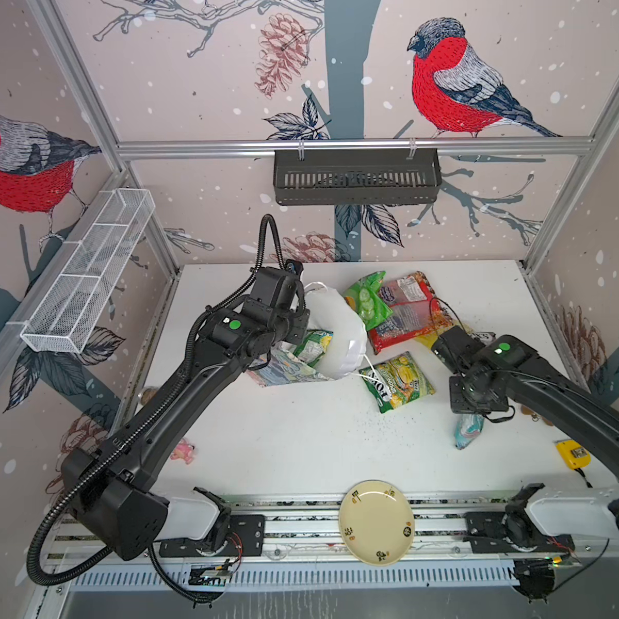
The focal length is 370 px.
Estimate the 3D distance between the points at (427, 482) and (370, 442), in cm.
14.8
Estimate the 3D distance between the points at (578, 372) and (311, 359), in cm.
74.1
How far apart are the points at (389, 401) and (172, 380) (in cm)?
57.6
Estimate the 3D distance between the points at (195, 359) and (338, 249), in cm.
81.3
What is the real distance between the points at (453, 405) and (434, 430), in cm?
21.7
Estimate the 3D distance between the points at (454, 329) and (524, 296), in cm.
65.4
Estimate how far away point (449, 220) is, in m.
1.157
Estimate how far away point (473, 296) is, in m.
1.132
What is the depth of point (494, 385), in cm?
55.4
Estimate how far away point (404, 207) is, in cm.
111.6
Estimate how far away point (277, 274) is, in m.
0.560
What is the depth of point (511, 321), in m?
1.093
